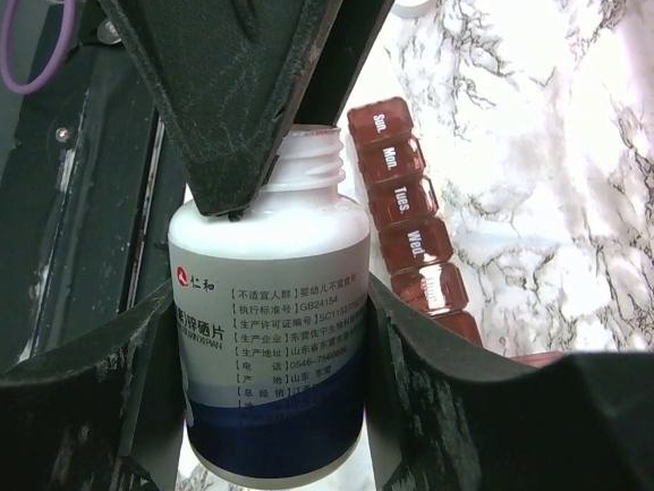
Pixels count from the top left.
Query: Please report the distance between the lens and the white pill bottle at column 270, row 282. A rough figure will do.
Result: 9 centimetres
